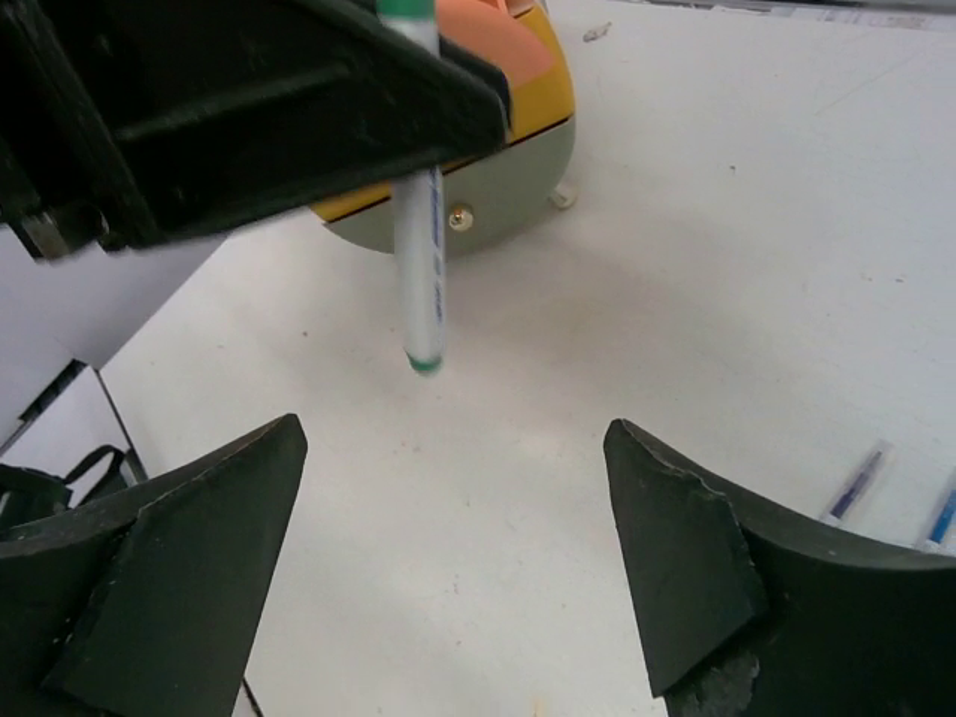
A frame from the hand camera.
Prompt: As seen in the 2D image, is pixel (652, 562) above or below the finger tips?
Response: below

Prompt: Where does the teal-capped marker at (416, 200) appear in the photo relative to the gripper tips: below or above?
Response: above

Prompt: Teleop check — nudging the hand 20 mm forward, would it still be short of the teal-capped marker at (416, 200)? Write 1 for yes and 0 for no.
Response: 1

